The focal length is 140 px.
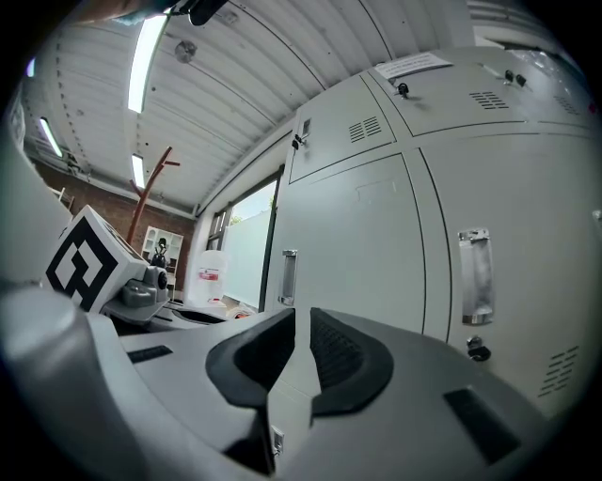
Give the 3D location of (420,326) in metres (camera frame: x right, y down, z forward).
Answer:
(0.138, 0.101, 0.120)

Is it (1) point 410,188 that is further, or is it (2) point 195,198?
(2) point 195,198

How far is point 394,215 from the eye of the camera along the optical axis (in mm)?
174

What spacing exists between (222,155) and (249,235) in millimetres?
1404

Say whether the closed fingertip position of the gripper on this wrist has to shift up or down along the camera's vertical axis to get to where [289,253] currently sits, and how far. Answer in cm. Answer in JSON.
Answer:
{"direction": "up", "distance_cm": 2.5}

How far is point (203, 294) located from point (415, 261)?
1.422m

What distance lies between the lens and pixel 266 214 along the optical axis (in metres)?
1.847

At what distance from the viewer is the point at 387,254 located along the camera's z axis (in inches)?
6.68

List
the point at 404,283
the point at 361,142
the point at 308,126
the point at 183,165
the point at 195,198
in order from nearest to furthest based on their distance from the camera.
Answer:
the point at 404,283 < the point at 361,142 < the point at 308,126 < the point at 183,165 < the point at 195,198

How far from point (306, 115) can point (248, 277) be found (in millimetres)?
1796

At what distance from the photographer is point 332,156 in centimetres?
28.0

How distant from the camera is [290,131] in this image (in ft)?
4.578

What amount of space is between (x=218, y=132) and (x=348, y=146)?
2.171m

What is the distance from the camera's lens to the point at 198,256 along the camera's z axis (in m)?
3.023

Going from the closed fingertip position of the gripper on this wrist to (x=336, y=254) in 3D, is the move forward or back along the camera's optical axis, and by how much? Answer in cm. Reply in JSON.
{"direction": "forward", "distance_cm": 11.2}

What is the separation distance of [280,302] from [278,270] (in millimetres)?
67

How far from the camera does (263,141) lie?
60.54 inches

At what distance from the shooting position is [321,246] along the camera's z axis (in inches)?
9.49

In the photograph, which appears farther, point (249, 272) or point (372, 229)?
point (249, 272)

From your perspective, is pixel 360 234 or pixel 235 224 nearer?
pixel 360 234

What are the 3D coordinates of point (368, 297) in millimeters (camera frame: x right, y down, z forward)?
(88, 77, 171)

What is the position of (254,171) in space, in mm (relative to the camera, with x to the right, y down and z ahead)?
(-702, -1016, 1938)

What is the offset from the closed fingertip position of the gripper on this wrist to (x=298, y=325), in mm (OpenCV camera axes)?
(2, 98, 120)

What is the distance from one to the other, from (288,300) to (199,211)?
14.666 ft

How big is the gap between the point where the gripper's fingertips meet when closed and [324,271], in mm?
126

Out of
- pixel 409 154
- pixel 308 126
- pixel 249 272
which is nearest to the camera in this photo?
pixel 409 154

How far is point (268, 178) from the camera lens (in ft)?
6.716
